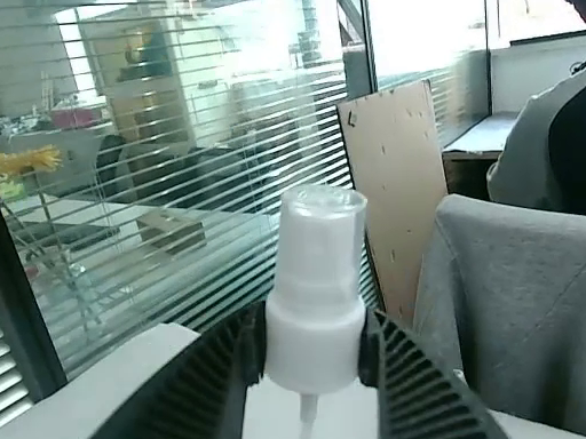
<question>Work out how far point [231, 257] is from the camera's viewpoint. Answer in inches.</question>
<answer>42.4 inches</answer>
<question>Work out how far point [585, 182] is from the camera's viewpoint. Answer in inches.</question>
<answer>33.0 inches</answer>
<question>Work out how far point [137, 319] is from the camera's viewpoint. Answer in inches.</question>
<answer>36.0 inches</answer>
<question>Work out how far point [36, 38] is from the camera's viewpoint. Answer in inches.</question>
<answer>29.8 inches</answer>
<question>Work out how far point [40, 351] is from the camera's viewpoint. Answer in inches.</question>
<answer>29.0 inches</answer>
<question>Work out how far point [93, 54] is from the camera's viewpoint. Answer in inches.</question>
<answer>32.5 inches</answer>
